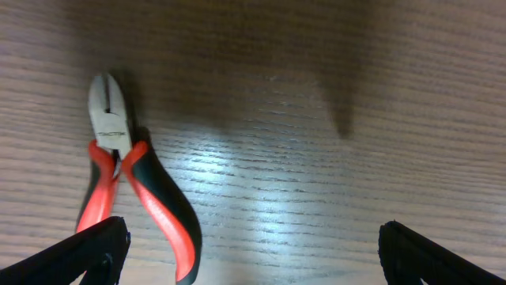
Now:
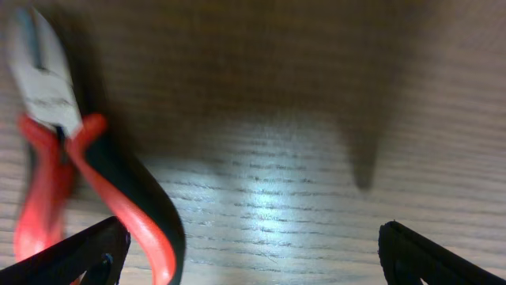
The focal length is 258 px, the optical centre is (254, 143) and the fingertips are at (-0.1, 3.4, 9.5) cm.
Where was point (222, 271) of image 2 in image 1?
[231, 265]
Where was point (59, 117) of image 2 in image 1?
[119, 144]
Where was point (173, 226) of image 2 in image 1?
[193, 227]
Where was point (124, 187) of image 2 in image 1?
[159, 195]
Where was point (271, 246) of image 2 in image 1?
[271, 244]
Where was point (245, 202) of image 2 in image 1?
[250, 207]
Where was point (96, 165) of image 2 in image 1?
[139, 179]
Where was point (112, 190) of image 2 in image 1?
[150, 197]
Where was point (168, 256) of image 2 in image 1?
[189, 252]
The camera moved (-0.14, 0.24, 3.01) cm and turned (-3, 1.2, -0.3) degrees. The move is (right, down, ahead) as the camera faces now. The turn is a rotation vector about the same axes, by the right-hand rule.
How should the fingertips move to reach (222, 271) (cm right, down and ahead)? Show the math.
Same point in image 1: (231, 265)
Lens distortion: small
With the camera's turn undone = (231, 265) rotated by (3, -1.2, 0.3) degrees = (226, 249)
Disparity in y = 249 - 271 = -22 px
Pixels from centre = 249 - 143 = 106 px
Depth = (focal length · move down - pixels from centre · move ahead) / disparity = (258 · 0.24 - 106 · 3.01) / (-22) = (61.92 - 319.06) / (-22) = -257.14 / (-22) = 11.7 cm
Right of the camera = (x - centre x) · depth / focal length = (222 - 254) · 11.7 / 258 = -1.5 cm
Down from the camera = (y - centre y) · depth / focal length = (271 - 143) · 11.7 / 258 = 5.8 cm
From the fingertips = (right, down, depth) - fingertips = (-1.5, 5.8, 11.7) - (-0.1, 3.4, 9.5) = (-1.4, 2.4, 2.2) cm
Between the fingers? no
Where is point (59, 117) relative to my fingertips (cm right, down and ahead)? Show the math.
Same point in image 1: (119, 144)
Lens distortion: small
With the camera's turn undone = (119, 144) rotated by (3, -1.2, 0.3) degrees = (112, 130)
Disparity in x = 112 - 59 = 53 px
Pixels from centre = 112 - 254 = -142 px
Depth = (focal length · move right - pixels from centre · move ahead) / disparity = (258 · (-0.14) - (-142) · 3.01) / 53 = (-36.12 - (-427.42)) / 53 = 391.3 / 53 = 7.4 cm
Right of the camera = (x - centre x) · depth / focal length = (59 - 254) · 7.4 / 258 = -5.6 cm
Down from the camera = (y - centre y) · depth / focal length = (117 - 143) · 7.4 / 258 = -0.7 cm
From the fingertips = (right, down, depth) - fingertips = (-5.6, -0.7, 7.4) - (-0.1, 3.4, 9.5) = (-5.5, -4.1, -2.1) cm
Between the fingers? no
